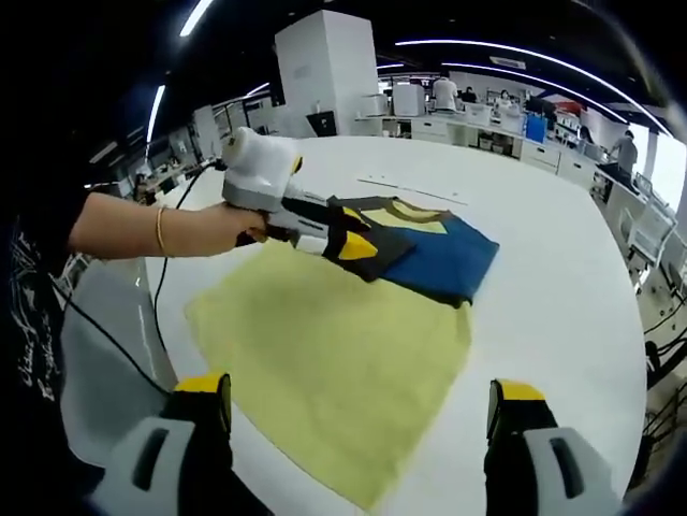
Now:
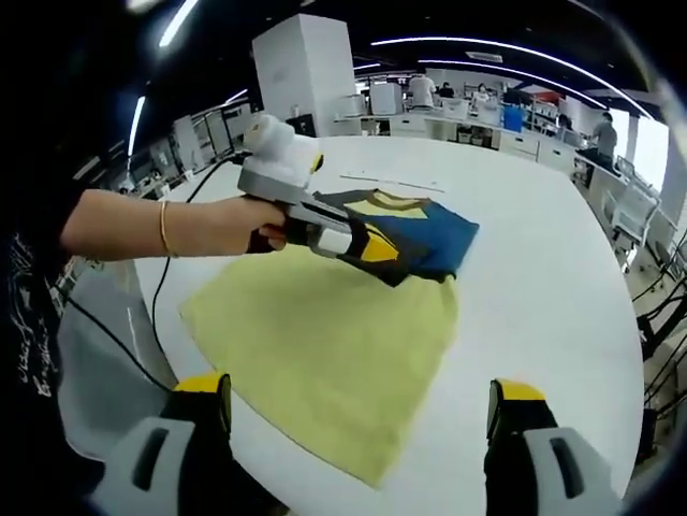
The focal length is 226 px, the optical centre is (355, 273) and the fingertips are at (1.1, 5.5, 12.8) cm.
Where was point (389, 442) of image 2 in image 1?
[387, 470]
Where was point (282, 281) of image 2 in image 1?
[284, 288]
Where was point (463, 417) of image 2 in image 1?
[466, 446]
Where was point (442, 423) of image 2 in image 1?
[443, 455]
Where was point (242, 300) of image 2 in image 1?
[243, 305]
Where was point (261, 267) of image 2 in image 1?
[263, 271]
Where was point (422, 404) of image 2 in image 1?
[424, 435]
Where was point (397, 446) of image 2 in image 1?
[395, 477]
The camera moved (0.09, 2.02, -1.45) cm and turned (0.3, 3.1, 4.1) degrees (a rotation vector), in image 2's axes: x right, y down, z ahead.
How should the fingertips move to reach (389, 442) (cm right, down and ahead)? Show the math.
Same point in image 1: (387, 470)
Lens distortion: too large to triangulate
Estimated depth ~ 14.6 cm
Right of the camera ~ 2.8 cm
Down from the camera ~ 13.8 cm
Offset = (right, down, depth) - fingertips = (2.8, 13.8, 14.6) - (1.1, 5.5, 12.8) = (1.7, 8.3, 1.8) cm
Would closing now pinch that exact spot? no
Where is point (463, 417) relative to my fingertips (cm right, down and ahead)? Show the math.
Same point in image 1: (466, 446)
Lens distortion: too large to triangulate
Estimated depth ~ 14.9 cm
Right of the camera ~ 9.3 cm
Down from the camera ~ 12.4 cm
Offset = (right, down, depth) - fingertips = (9.3, 12.4, 14.9) - (1.1, 5.5, 12.8) = (8.2, 6.9, 2.1) cm
Would closing now pinch that exact spot? no
